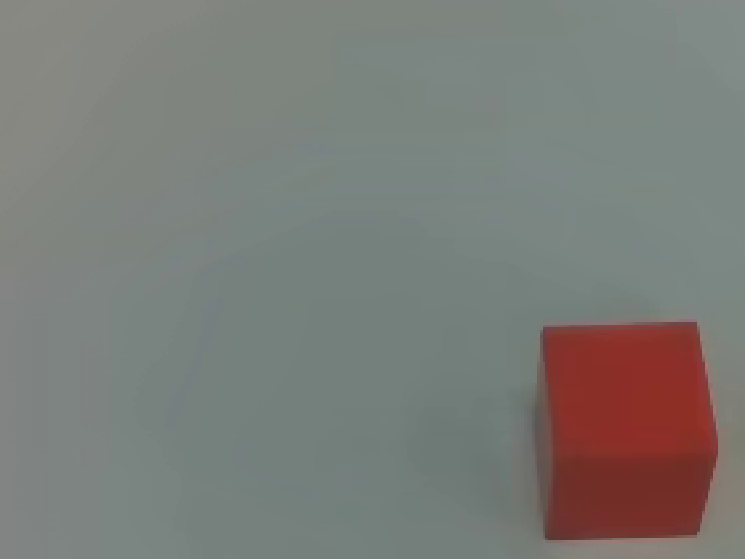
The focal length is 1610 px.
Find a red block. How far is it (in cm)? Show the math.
Pixel: (626, 432)
Edges: (624, 324), (630, 535)
Apparent span = √((630 − 624)² + (535 − 324)²) = 211 px
Physical span ≈ 5.4 cm
Depth = focal length × physical span ÷ apparent span = 1610 × 5.4 ÷ 211 = 41.2 cm
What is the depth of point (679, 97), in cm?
51.4
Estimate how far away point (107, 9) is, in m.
0.537
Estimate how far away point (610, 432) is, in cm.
38.5
